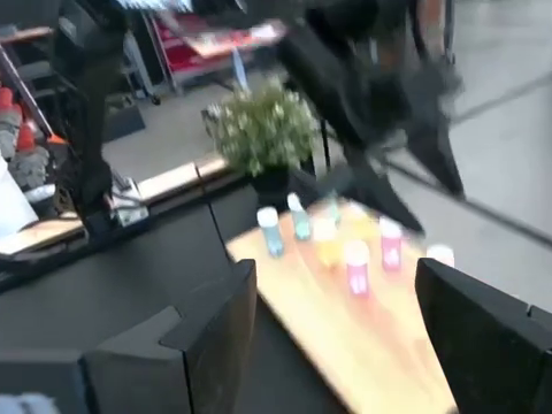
Aligning the TCP with the pink bottle at (x=355, y=247) requires a shift to the right.
The fingertips would come level with the white cap at (x=266, y=213) after a forward move of 0.360 m.
To line up with the white cap at (x=266, y=213), the gripper must shift left.
The forward distance from the fingertips along the approach axis to the pink bottle at (x=355, y=247) is 0.277 m.
